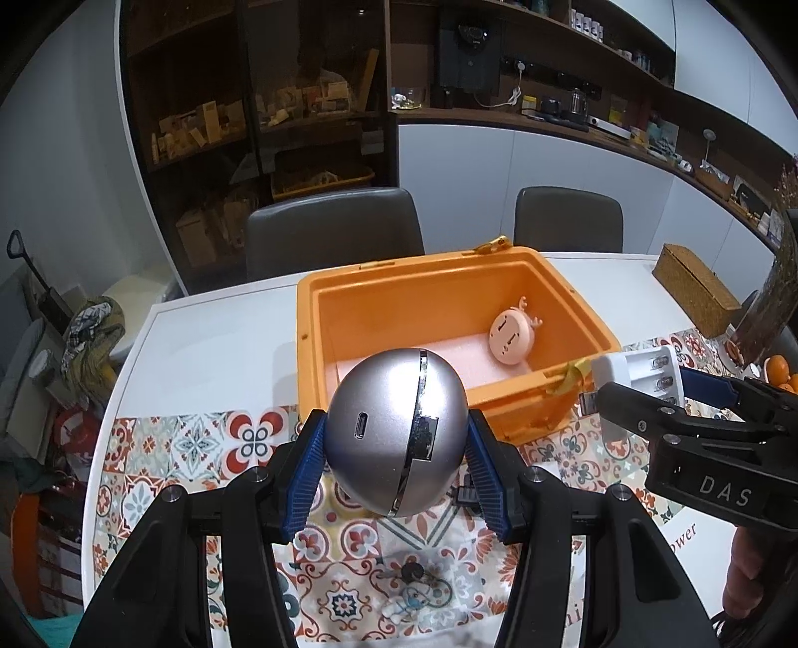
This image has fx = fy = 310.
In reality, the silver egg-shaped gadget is 0.047 m wide.
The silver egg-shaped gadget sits 0.093 m from the camera.
